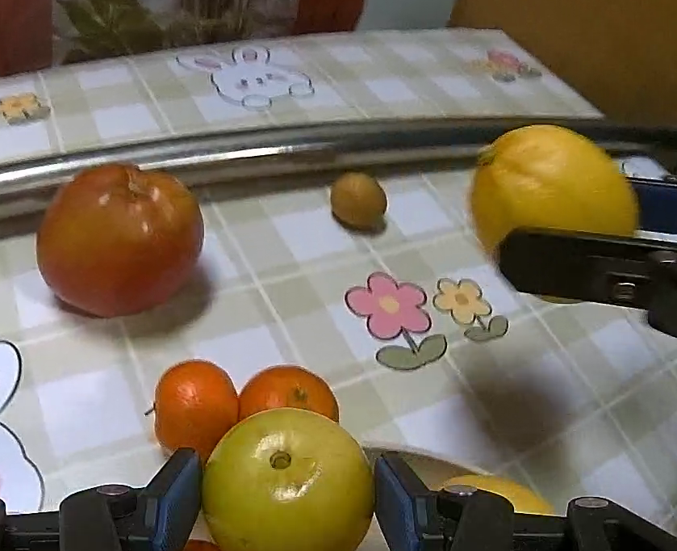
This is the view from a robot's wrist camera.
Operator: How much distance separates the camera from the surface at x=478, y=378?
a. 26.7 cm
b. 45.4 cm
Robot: a
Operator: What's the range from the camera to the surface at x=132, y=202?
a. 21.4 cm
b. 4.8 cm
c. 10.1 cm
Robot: a
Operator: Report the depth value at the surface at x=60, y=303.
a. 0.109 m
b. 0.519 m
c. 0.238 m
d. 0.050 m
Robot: c
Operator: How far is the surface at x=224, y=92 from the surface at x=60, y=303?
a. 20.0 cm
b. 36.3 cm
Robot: a
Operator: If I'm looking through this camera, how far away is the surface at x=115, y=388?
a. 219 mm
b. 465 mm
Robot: a
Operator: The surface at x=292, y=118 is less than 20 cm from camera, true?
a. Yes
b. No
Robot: b
